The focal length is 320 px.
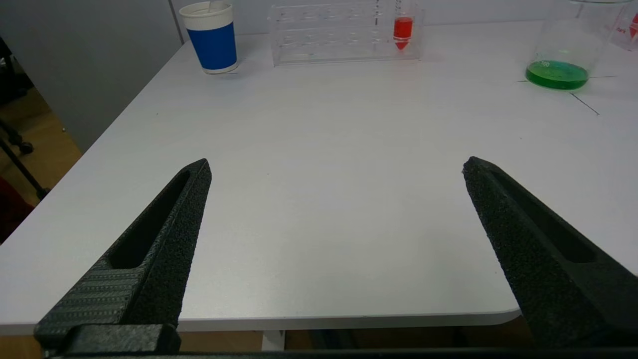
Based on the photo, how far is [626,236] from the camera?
248 millimetres

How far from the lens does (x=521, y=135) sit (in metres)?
0.353

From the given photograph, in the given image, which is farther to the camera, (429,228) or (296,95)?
(296,95)

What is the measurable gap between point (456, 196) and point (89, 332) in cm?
28.7

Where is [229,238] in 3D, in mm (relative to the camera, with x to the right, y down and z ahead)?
(-73, 52, 271)

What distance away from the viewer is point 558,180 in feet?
0.973

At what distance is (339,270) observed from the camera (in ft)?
0.795

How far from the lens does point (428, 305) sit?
21.7cm

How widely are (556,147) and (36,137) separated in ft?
9.089

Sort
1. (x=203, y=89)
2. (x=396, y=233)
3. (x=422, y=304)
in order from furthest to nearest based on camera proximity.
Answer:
1. (x=203, y=89)
2. (x=396, y=233)
3. (x=422, y=304)

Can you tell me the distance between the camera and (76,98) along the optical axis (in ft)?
2.851

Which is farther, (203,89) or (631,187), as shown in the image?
(203,89)

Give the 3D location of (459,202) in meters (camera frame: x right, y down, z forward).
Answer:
(0.128, 0.023, 0.284)

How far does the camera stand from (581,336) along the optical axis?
0.066 metres

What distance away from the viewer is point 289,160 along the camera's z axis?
0.345 m

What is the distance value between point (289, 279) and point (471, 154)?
8.93 inches

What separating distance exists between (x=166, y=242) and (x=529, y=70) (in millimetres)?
517

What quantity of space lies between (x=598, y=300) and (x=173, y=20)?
2.687ft

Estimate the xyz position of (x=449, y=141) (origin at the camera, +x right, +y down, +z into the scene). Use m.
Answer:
(0.147, -0.039, 0.352)

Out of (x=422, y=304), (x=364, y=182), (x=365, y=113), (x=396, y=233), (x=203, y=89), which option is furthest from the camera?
(x=203, y=89)

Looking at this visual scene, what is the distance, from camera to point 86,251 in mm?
271

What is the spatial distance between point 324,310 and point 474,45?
53.2 cm
